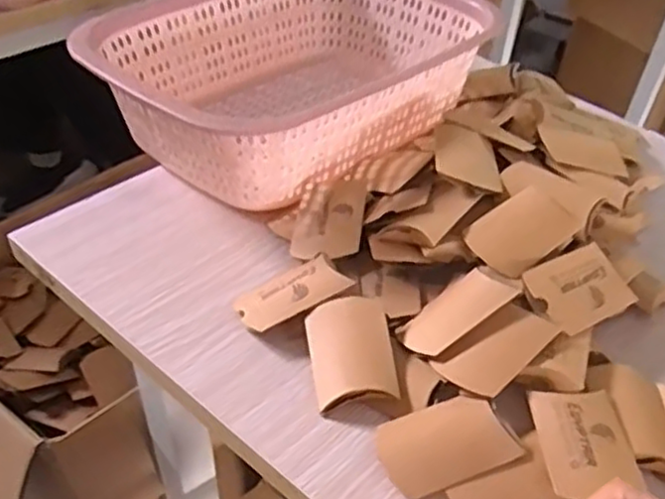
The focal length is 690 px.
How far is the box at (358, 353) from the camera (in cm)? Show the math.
Opposite edges: (341, 296), (360, 397)
Real size ≈ 7.2 cm
Size in pixels = sqrt((360 - 341)^2 + (397 - 296)^2) = 103 px
Distance = focal length * real size / size in pixels = 690 * 7.2 / 103 = 48.2 cm
